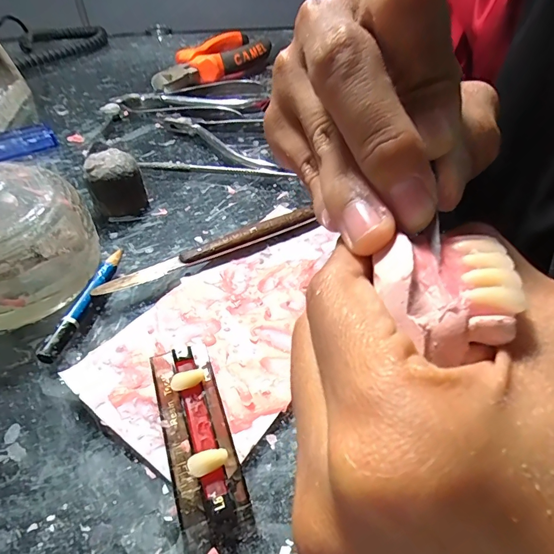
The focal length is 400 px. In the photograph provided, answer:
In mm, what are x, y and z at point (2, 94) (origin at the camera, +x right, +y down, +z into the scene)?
(-236, -157, 342)

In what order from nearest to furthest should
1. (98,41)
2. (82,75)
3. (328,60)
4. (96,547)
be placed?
(328,60) → (96,547) → (82,75) → (98,41)

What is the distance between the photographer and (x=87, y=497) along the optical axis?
0.128 m

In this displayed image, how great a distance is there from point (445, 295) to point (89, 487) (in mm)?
125

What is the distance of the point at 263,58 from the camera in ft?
1.319

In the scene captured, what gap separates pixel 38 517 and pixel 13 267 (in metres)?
0.088

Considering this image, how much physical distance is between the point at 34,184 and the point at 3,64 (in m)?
0.270

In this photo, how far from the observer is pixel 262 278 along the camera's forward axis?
0.633 feet

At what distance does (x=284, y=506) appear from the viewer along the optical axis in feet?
0.427

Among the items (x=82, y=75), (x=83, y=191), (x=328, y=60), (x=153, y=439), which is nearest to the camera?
(x=328, y=60)

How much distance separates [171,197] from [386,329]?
20.2cm

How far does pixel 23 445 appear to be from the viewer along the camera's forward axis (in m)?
0.139

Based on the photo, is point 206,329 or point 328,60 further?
point 206,329

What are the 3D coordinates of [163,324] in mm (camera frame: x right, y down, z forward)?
(-49, 21, 173)

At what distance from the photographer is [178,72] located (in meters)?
0.345

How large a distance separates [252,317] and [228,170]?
0.120 m

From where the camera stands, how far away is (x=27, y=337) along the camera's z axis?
0.175 meters

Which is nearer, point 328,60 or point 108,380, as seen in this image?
point 328,60

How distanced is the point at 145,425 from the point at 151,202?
144 millimetres

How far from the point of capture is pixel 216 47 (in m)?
0.407

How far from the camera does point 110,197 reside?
22.2 centimetres

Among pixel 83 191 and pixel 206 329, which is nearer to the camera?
pixel 206 329

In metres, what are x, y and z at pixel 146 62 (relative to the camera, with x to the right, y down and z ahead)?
(-0.142, -0.232, 0.431)
